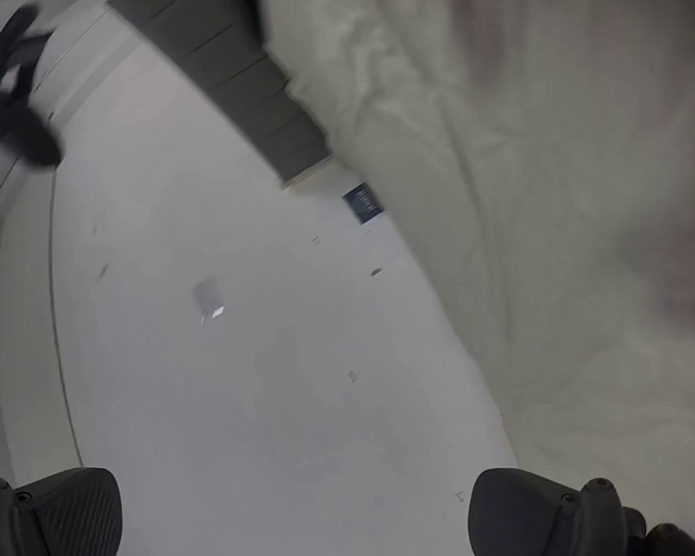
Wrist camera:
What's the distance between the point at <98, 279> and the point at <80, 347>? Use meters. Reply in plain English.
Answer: Straight-line distance, the point at <98, 279> to the point at <80, 347>: 0.57 m.
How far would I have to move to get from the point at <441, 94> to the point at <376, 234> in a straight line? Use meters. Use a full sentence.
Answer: The point at <441, 94> and the point at <376, 234> sit about 1.01 m from each other.
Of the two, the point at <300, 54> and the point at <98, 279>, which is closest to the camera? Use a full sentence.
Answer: Comparing how far the point at <300, 54> and the point at <98, 279> are from the camera, the nearer is the point at <300, 54>.
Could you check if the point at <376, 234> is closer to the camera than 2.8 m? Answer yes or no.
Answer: Yes.
